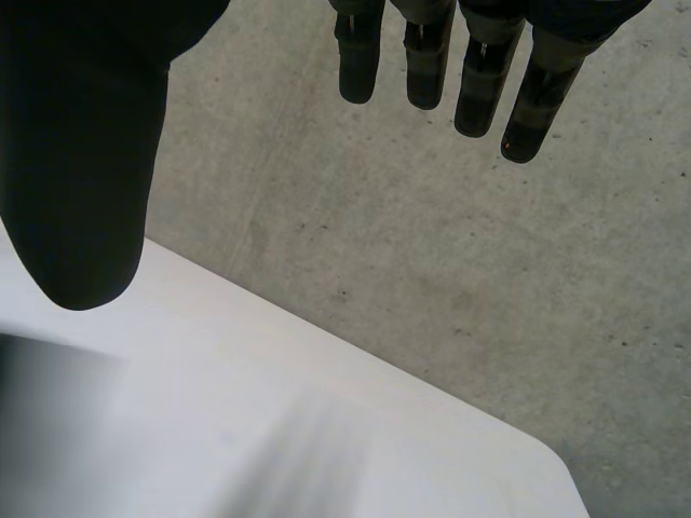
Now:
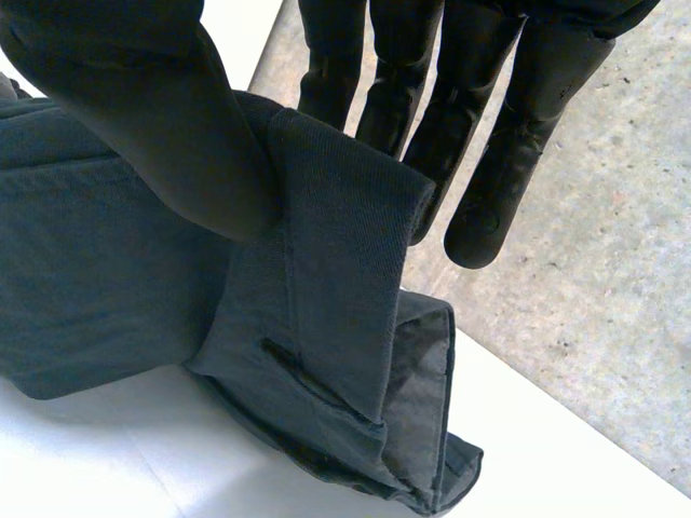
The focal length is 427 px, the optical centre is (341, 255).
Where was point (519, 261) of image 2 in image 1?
[298, 228]
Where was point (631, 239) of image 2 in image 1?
[377, 198]
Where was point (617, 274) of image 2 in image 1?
[372, 229]
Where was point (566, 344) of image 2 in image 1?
[344, 292]
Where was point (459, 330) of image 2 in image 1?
[258, 296]
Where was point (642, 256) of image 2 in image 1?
[387, 211]
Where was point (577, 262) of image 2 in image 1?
[342, 223]
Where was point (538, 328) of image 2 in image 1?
[321, 283]
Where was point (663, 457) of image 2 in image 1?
[419, 363]
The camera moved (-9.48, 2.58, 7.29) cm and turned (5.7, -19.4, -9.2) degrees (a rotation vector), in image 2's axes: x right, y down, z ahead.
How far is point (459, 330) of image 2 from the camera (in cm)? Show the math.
Match in image 1: (258, 296)
Lens distortion: small
Corrected for the turn = (258, 296) rotated by (-5.7, 19.4, 9.2) degrees = (394, 337)
Disparity in x = 394 - 459 = -65 px
Pixels from centre = 394 - 341 = 53 px
Depth = (focal length * move right - pixels from centre * move ahead) / disparity = (427 * (-9.48) - 53 * 7.29) / (-65) = (-4047.96 - 386.37) / (-65) = -4434.33 / (-65) = 68.2 cm
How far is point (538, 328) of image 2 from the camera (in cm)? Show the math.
Match in image 1: (321, 283)
Lens distortion: small
Corrected for the turn = (321, 283) rotated by (-5.7, 19.4, 9.2) degrees = (461, 337)
Disparity in x = 461 - 538 = -77 px
Pixels from centre = 461 - 341 = 120 px
Depth = (focal length * move right - pixels from centre * move ahead) / disparity = (427 * (-9.48) - 120 * 7.29) / (-77) = (-4047.96 - 874.8) / (-77) = -4922.76 / (-77) = 63.9 cm
